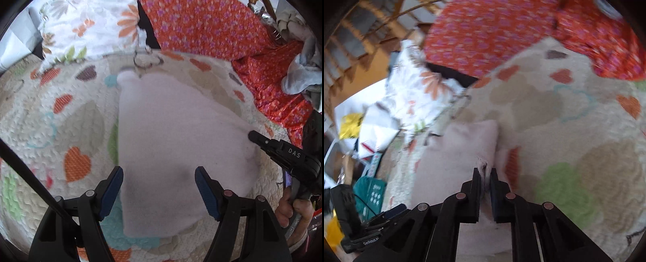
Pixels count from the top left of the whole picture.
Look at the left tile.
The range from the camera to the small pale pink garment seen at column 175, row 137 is 19 centimeters.
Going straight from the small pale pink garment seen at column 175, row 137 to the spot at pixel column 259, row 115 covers 38 centimeters.
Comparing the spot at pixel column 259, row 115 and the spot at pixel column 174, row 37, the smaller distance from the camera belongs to the spot at pixel column 259, row 115.
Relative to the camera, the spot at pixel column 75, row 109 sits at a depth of 22 centimeters.
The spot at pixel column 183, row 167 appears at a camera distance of 17 centimeters.
